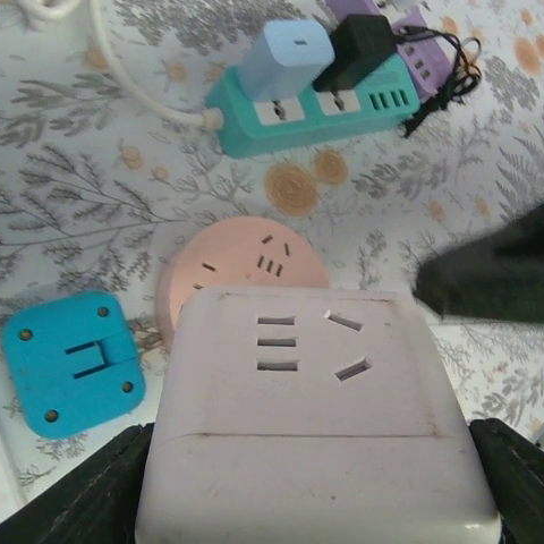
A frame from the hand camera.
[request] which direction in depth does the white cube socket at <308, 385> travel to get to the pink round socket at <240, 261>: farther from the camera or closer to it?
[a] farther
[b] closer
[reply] [a]
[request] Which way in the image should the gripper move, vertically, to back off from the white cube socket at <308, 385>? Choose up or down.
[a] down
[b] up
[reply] [a]
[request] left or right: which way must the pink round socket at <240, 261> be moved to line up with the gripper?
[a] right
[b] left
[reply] [a]
